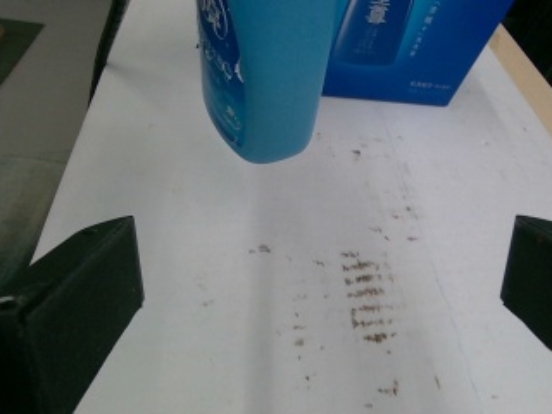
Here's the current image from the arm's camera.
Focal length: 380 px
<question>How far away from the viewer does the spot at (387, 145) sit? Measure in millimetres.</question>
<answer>378 mm</answer>
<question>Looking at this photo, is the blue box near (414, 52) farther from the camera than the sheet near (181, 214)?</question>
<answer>yep</answer>
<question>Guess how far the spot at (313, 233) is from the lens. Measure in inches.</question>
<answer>12.0 in</answer>
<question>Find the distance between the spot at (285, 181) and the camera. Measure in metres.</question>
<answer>0.333 m</answer>
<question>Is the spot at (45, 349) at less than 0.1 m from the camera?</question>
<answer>yep</answer>
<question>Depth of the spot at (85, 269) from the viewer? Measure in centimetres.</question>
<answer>7.1 cm</answer>
